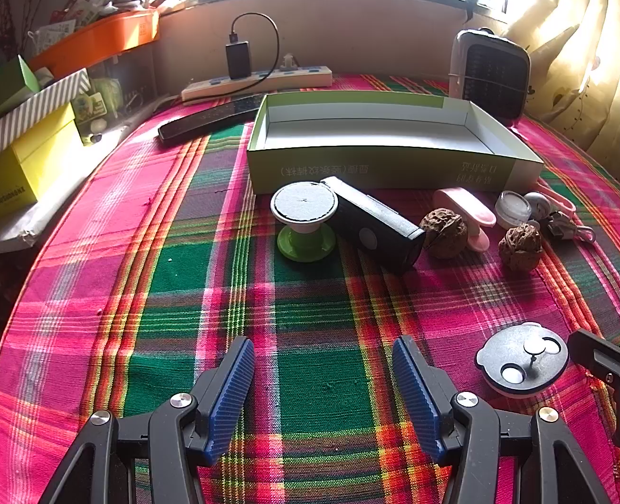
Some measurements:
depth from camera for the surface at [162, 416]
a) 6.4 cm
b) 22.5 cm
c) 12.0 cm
a
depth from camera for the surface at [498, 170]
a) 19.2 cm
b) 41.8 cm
a
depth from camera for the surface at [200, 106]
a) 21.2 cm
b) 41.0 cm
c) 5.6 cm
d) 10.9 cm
b
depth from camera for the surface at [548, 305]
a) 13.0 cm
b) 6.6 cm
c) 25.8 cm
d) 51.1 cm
a
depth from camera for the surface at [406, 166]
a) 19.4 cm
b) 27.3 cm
a
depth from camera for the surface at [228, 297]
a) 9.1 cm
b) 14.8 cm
b
